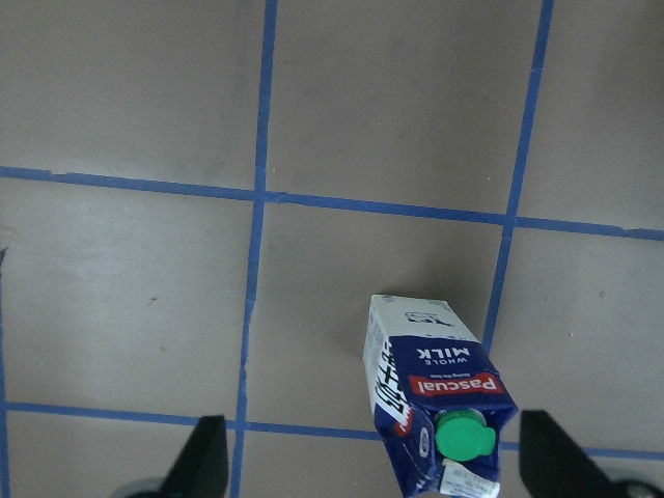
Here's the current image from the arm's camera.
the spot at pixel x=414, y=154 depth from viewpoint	44.3 cm
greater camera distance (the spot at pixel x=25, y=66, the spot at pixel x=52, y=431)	the spot at pixel x=52, y=431
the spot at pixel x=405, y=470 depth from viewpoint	31.0 cm
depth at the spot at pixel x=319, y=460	51.1 cm
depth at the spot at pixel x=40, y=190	44.4 cm
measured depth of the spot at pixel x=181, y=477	11.1 cm
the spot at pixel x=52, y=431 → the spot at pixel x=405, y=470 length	39.0 cm
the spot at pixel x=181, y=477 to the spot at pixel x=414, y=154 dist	37.7 cm
